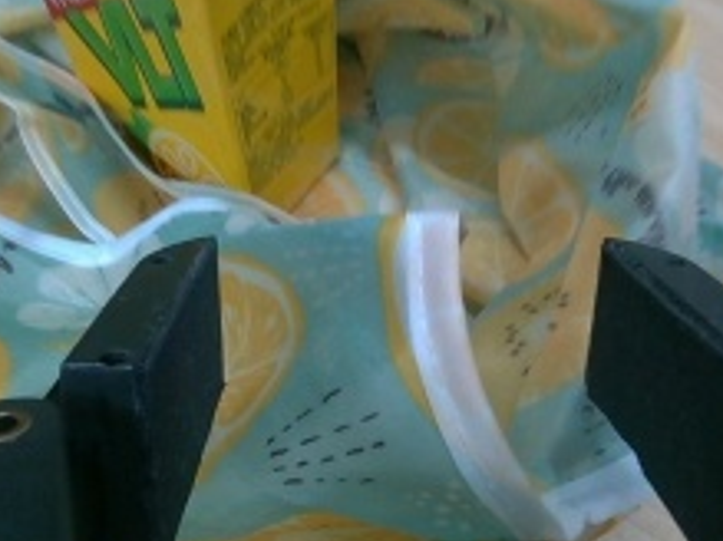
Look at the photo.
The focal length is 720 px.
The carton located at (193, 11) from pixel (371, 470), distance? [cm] Just about 9.7 cm.
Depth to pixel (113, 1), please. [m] Maybe 0.158 m.
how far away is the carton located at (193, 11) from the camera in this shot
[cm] Around 14.4 cm.
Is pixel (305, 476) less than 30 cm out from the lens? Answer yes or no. yes
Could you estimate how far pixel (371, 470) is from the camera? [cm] About 13.2 cm.
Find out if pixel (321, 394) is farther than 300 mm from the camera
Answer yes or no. no
